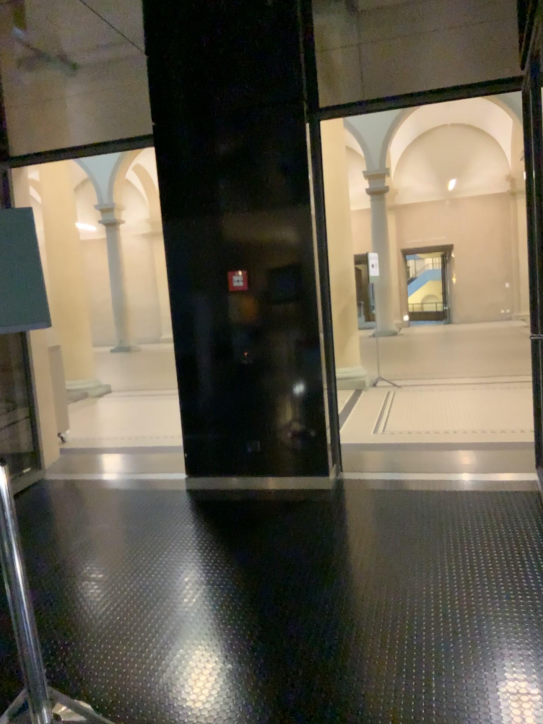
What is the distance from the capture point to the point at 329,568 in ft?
10.2

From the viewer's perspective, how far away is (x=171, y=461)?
4916mm

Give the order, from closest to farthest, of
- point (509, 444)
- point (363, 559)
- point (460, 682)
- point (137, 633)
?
point (460, 682) < point (137, 633) < point (363, 559) < point (509, 444)

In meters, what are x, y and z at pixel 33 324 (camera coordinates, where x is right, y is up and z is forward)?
(-0.82, 0.13, 2.13)

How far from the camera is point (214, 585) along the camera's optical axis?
3.05 meters

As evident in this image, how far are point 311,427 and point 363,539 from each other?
3.31 feet

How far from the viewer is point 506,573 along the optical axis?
117 inches

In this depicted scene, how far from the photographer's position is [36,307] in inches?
83.4

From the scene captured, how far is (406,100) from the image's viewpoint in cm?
418

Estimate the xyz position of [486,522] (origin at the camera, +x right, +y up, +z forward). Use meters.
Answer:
(1.23, -0.91, 3.52)

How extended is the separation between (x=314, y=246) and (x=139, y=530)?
7.15 feet

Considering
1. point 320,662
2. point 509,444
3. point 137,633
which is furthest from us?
point 509,444

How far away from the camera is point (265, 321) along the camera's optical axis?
4208 mm

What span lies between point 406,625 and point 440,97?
10.8 feet

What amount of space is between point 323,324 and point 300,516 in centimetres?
126

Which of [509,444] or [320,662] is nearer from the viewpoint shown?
[320,662]

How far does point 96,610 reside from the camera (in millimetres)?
2880

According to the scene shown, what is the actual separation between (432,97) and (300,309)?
65.9 inches

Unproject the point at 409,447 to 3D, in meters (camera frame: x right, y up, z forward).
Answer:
(1.11, -0.69, 4.96)

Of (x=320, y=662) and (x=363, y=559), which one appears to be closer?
(x=320, y=662)

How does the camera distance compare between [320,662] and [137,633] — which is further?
[137,633]

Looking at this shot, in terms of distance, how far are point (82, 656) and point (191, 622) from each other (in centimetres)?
47

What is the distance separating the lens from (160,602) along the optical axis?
9.60 ft
